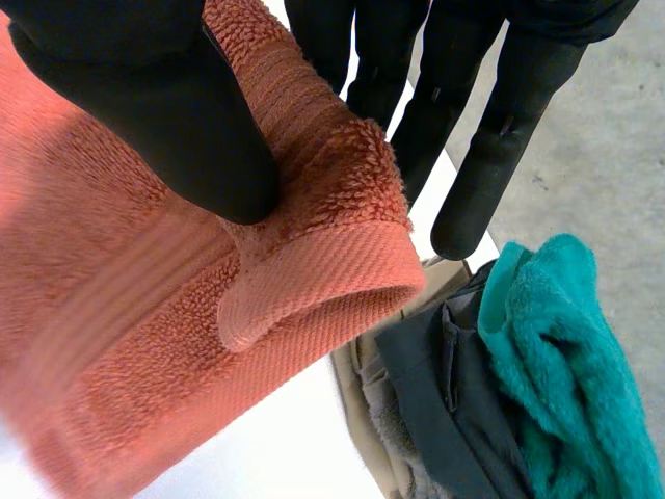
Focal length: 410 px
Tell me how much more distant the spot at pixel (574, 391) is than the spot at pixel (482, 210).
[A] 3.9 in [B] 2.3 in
A
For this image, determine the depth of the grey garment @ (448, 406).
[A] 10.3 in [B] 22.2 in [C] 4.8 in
A
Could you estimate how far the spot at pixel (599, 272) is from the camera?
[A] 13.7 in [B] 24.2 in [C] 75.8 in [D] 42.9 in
B
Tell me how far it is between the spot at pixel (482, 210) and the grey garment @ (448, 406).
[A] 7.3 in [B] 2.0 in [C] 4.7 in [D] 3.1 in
A
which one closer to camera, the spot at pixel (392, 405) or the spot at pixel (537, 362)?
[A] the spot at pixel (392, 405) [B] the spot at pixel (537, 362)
B
